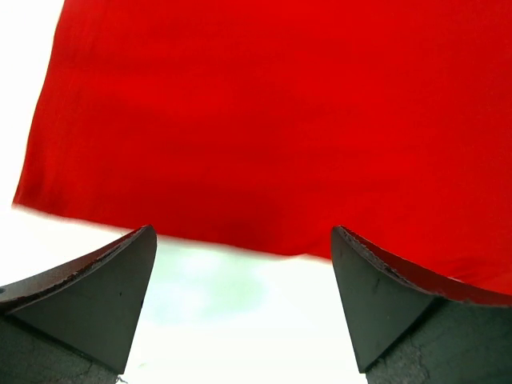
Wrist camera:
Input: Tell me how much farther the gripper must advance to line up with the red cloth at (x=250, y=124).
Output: I'd say 3.9 in.
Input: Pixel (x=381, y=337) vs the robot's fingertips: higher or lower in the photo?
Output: Pixel (x=381, y=337) is lower in the photo.
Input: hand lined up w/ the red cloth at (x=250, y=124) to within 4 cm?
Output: yes
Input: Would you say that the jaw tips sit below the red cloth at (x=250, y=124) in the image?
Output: Yes.
